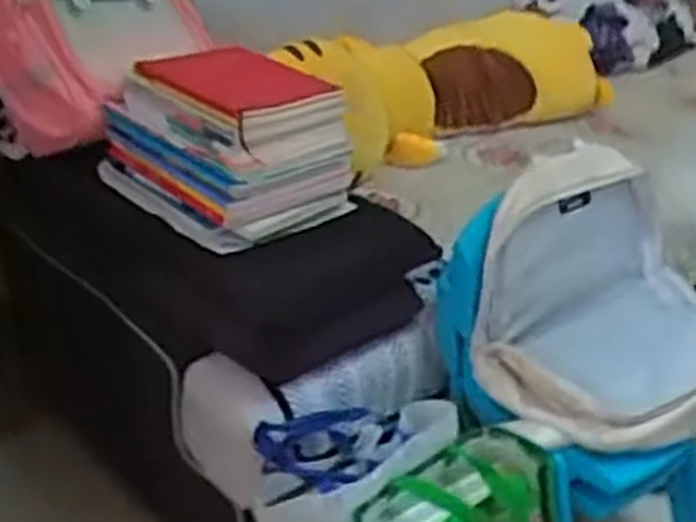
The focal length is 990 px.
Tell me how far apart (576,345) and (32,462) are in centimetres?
90.7

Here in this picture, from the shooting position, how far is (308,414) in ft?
4.005

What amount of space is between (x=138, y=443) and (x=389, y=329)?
1.325 feet

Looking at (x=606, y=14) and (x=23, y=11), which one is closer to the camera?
(x=23, y=11)

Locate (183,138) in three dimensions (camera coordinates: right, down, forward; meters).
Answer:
(-0.214, -0.160, 1.280)

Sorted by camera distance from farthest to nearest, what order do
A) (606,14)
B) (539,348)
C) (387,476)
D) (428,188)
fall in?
(606,14) > (428,188) > (539,348) > (387,476)

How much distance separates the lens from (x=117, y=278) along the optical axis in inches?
56.00

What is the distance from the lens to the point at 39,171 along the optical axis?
57.52 inches

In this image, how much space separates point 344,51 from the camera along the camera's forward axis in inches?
68.18

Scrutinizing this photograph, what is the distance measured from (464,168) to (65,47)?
736 millimetres

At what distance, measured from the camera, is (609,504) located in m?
1.294

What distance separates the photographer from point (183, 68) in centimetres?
135.0

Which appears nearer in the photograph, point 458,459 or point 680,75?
point 458,459

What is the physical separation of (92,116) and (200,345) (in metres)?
0.367

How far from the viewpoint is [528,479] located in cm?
120.7

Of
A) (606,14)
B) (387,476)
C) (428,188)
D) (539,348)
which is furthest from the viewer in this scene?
(606,14)

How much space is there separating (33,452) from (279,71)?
77.4cm

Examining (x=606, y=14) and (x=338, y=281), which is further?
(x=606, y=14)

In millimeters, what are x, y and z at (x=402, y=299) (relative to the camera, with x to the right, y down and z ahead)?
(76, 53, 1368)

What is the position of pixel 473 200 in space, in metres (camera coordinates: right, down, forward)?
(0.217, -0.105, 1.722)

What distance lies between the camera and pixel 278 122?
1.226 meters

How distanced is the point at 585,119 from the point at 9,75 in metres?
1.121

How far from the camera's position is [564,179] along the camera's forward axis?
4.339ft
